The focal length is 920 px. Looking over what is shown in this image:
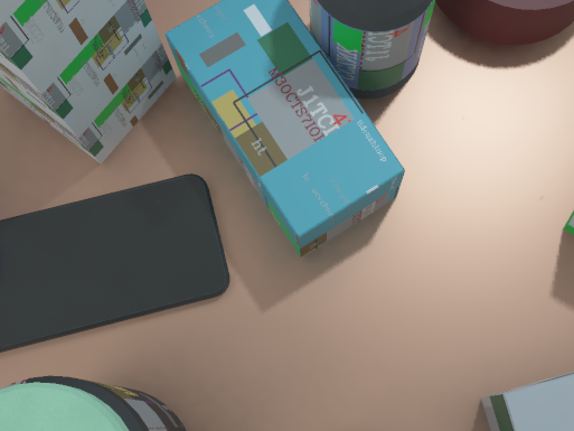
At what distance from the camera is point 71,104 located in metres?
0.452

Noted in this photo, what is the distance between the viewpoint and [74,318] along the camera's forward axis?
505mm

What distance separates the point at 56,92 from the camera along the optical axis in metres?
0.432

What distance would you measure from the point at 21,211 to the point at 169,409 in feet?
0.464

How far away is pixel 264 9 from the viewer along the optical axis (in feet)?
1.598

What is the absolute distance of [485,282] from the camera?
50.9 centimetres

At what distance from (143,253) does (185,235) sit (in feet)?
0.081

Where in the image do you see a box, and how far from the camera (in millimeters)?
[285, 114], 474 millimeters

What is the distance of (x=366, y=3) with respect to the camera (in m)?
0.423

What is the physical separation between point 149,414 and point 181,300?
10.0cm

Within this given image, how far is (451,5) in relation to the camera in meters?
0.529

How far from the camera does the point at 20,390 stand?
14.25 inches

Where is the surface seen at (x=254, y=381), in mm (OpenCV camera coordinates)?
(-18, 90, 502)

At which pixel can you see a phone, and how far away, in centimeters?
(85, 264), 51.2 centimeters

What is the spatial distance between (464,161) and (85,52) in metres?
0.222

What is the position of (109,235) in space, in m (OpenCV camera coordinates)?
(-0.098, 0.011, 0.515)
